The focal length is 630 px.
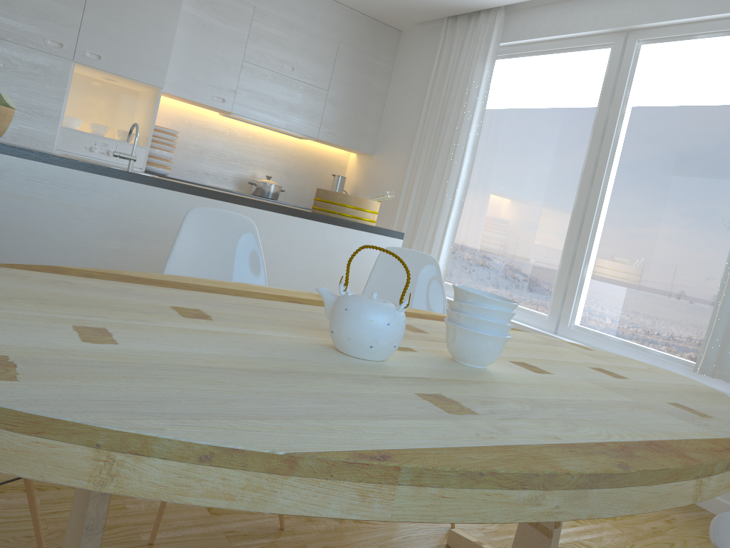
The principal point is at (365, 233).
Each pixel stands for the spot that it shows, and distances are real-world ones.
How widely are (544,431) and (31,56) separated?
4077mm

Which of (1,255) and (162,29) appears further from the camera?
(162,29)

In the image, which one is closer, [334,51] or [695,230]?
[695,230]

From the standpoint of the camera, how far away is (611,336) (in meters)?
3.63

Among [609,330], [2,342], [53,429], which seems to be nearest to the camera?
[53,429]

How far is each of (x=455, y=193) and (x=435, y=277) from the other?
213cm

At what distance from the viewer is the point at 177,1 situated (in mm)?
4415

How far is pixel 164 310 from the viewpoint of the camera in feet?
3.99

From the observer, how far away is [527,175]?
14.3 feet

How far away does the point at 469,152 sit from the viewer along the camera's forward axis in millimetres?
4668

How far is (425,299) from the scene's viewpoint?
260 centimetres

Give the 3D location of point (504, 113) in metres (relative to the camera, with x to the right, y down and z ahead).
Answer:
(1.03, -0.88, 4.64)

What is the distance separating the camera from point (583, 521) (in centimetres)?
252

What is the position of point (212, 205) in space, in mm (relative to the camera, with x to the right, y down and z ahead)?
(-700, -133, 2902)

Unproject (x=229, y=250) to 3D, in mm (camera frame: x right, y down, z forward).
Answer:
(-475, 56, 2219)

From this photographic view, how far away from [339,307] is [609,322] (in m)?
2.91

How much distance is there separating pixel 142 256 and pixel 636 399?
2093 mm

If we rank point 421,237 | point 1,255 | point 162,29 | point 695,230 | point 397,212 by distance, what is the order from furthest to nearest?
point 397,212
point 421,237
point 162,29
point 695,230
point 1,255

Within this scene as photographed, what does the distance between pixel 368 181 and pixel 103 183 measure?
332 centimetres

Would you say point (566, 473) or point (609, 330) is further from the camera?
point (609, 330)

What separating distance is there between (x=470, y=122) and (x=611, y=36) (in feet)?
3.78

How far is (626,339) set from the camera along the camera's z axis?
3.57 meters

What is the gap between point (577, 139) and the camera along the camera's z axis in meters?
4.08
